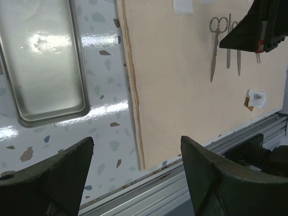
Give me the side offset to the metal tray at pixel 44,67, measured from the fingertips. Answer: left by 13 centimetres
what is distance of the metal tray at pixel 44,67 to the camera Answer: 23 centimetres
